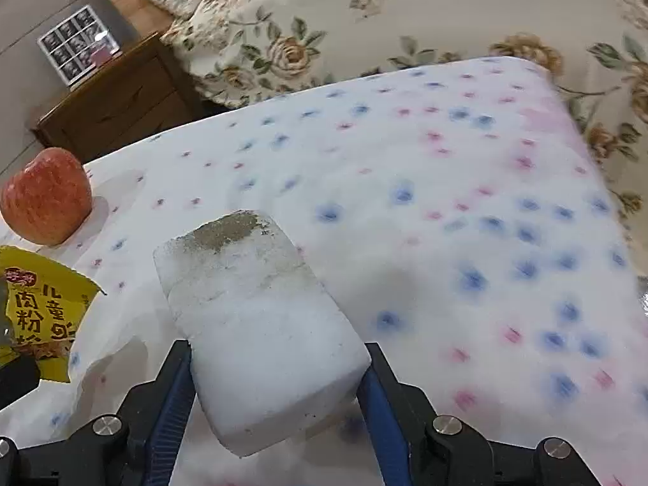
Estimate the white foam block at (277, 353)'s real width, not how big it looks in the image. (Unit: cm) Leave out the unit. 4.3
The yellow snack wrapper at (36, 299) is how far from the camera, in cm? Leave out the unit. 15.8
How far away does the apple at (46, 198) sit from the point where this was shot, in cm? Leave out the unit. 28.6
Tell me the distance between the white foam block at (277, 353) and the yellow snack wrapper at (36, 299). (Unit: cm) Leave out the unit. 12.5
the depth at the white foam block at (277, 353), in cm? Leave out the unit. 10.2
